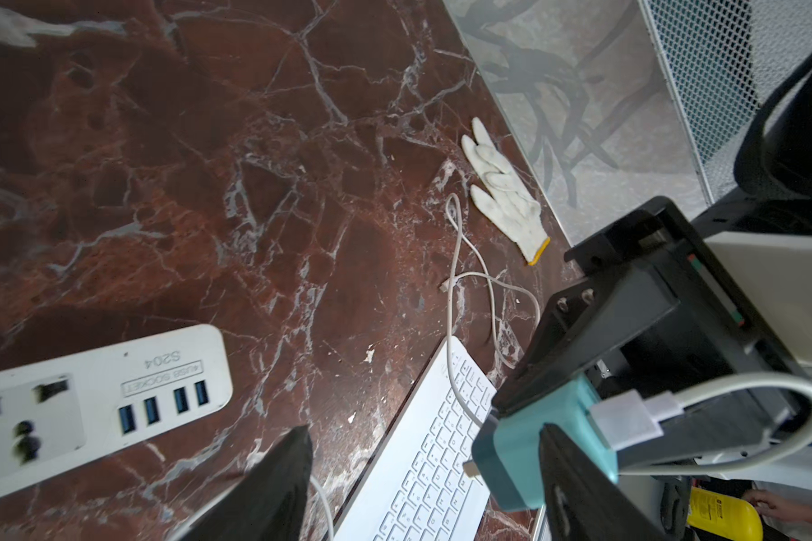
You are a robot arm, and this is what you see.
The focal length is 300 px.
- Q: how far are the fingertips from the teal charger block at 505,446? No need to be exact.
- The teal charger block at 505,446 is 3 centimeters away.
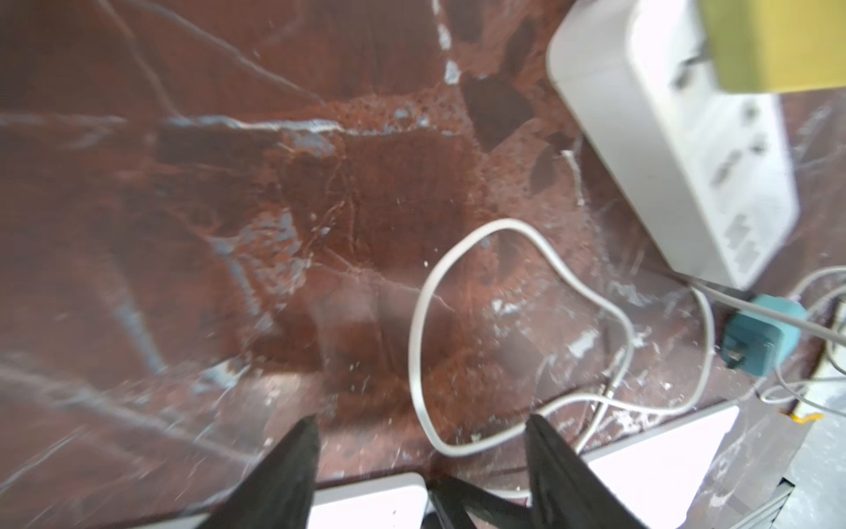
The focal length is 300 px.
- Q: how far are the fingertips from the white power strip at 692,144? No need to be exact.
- The white power strip at 692,144 is 13 centimeters away.
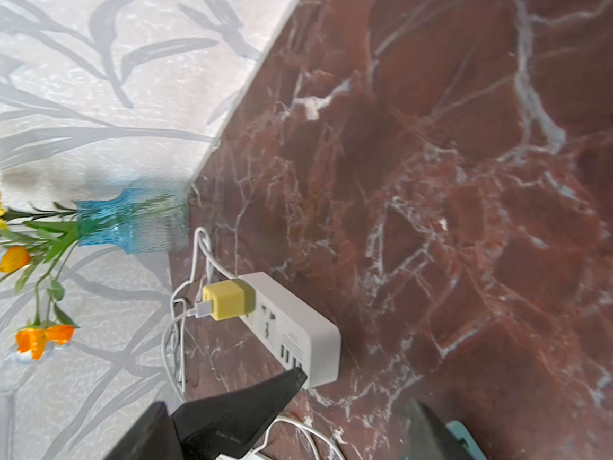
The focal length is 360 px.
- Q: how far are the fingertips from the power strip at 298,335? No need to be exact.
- The power strip at 298,335 is 23 centimeters away.
